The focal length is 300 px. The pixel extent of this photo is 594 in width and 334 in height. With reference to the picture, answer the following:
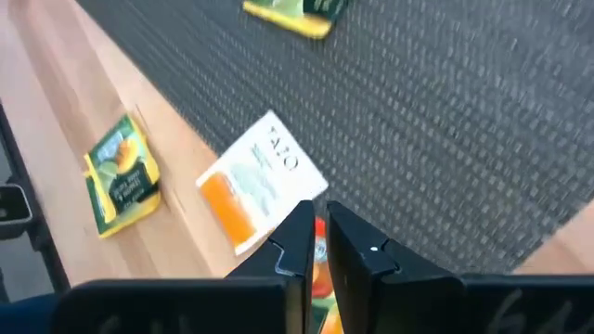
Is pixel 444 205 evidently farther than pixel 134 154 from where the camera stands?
No

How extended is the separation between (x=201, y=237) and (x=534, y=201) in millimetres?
214

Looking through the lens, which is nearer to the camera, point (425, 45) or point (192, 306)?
point (192, 306)

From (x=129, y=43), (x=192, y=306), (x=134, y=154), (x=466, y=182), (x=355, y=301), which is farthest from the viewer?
(x=129, y=43)

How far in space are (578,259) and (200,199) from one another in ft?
0.764

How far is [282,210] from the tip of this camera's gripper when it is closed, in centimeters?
10.0

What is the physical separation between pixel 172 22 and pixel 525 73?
0.262m

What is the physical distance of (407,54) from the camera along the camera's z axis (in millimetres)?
188

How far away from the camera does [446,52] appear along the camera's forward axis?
0.181 metres

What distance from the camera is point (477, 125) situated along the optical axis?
6.76 inches

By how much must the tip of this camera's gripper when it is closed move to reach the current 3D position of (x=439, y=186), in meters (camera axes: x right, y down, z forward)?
(0.073, -0.006, 0.067)

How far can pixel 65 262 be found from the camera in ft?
0.922

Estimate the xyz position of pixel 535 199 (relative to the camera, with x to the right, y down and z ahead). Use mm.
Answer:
(128, 18, 159)

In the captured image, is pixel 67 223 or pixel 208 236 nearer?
pixel 208 236

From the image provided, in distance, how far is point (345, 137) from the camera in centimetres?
19.8

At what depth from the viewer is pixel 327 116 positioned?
0.669 feet

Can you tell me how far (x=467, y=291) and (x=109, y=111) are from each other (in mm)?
315

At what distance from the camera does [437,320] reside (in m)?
0.041

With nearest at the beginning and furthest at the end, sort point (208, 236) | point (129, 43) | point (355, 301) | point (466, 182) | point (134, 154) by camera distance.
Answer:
point (355, 301) → point (466, 182) → point (208, 236) → point (134, 154) → point (129, 43)

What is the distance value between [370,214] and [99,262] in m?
0.240

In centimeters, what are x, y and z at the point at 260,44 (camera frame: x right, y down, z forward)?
(-2.7, -9.2, 22.7)

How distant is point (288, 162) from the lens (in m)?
0.209

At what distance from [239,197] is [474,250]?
15.2 cm

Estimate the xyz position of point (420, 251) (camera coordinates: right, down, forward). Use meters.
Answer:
(0.073, 0.050, 0.177)

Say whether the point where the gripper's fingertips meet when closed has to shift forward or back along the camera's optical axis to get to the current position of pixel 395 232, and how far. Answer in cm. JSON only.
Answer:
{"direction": "forward", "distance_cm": 7.3}

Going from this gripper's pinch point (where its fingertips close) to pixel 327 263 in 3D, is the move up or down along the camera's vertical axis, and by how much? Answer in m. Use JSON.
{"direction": "down", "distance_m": 0.044}

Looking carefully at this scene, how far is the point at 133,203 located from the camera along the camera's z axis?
245 mm
